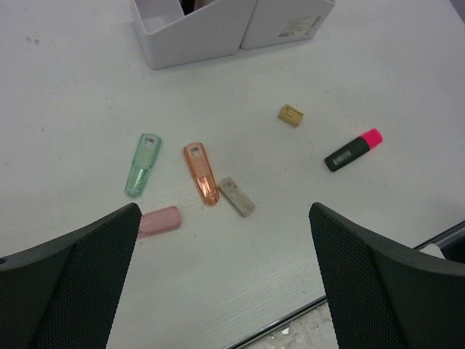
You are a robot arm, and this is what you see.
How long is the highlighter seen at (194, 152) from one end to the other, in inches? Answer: ~3.4 inches
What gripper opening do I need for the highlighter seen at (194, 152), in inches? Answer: ~1.0 inches
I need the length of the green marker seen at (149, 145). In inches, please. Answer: ~3.4 inches
